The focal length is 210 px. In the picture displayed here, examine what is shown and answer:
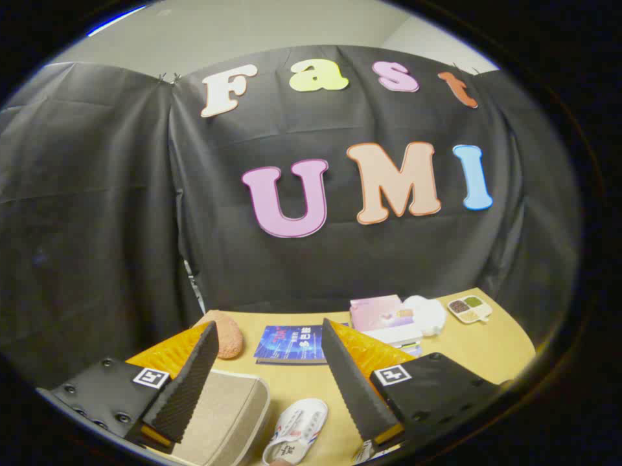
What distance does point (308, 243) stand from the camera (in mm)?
831

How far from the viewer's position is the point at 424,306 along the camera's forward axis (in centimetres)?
52.2

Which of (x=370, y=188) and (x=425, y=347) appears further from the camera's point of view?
(x=370, y=188)

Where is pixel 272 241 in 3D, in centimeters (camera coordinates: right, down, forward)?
(-15.4, 3.7, 84.4)

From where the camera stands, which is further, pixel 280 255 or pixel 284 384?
pixel 280 255

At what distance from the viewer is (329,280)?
846 mm

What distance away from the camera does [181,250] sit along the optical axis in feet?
2.60

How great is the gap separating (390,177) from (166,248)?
3.108ft

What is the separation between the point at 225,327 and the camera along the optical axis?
51.2 centimetres

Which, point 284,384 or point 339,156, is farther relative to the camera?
point 339,156

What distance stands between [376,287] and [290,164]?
26.27 inches

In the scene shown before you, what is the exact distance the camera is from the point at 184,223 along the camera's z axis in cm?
80.4

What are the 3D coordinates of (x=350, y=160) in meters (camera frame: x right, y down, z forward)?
(0.162, -0.322, 0.782)

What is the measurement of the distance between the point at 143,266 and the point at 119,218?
0.728ft

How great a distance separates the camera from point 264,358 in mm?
447

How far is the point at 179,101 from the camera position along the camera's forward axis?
29.63 inches

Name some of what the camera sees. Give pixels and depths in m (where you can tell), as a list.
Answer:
- white shoe (299, 430)
- beige storage box (227, 415)
- wooden table (493, 353)
- blue book (291, 343): 0.513 m
- small divided tray (470, 308)

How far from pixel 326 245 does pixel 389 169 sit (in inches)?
17.00
